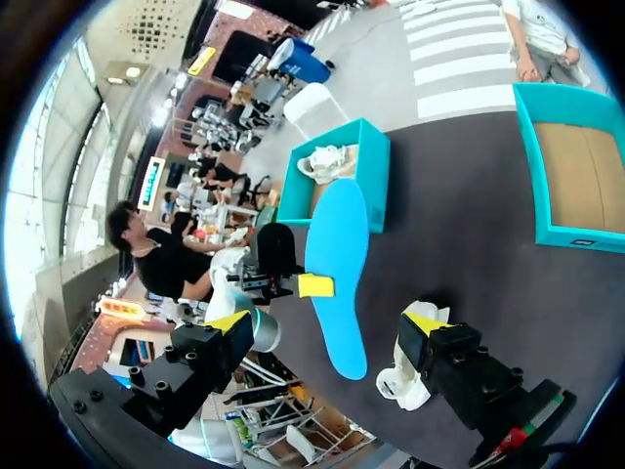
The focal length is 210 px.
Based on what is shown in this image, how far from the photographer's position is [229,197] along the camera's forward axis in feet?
8.87

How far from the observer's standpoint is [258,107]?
3148 mm

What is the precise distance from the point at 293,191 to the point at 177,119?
6.13m

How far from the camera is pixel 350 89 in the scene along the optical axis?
196.5 centimetres

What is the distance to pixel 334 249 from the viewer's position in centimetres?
22.7

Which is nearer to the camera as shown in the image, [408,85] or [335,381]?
[335,381]

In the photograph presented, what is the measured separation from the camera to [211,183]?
2525mm

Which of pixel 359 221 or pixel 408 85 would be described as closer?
pixel 359 221

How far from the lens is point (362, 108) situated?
5.764ft

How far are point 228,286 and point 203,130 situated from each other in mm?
5224

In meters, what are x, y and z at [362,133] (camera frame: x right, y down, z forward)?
(0.095, -0.280, 0.481)

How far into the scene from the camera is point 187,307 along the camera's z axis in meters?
2.62

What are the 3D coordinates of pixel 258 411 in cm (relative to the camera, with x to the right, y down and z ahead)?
(-81.4, 205.0, 172.3)

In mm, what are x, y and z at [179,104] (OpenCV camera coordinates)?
(-4099, -3796, 3658)

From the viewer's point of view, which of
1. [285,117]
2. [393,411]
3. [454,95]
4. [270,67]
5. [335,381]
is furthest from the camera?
[285,117]

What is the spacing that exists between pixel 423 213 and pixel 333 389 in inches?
25.38

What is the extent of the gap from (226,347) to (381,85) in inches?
91.04

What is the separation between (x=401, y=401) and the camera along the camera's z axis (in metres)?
0.35

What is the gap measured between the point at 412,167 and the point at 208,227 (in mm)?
2584

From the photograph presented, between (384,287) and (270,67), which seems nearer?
(384,287)

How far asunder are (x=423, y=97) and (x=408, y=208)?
4.754 ft

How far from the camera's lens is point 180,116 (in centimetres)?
392.9

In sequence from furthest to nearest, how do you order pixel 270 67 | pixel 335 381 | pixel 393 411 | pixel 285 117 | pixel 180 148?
pixel 180 148, pixel 285 117, pixel 270 67, pixel 335 381, pixel 393 411
